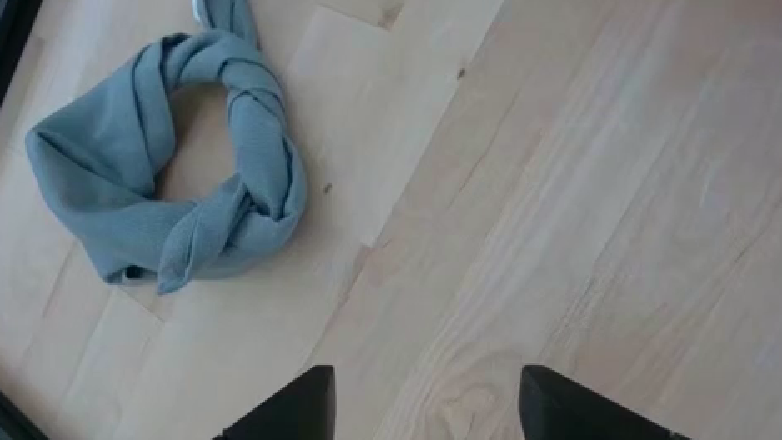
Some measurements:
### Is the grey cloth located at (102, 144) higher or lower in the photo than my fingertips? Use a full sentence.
The grey cloth located at (102, 144) is higher in the photo.

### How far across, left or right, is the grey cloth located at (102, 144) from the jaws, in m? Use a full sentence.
Lining my fingers up with the grey cloth located at (102, 144) takes a sideways move of 0.166 metres to the left.

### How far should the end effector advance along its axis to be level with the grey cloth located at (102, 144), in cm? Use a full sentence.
Along the gripper's pointing direction, the grey cloth located at (102, 144) lies ahead of the fingertips by 21.2 centimetres.

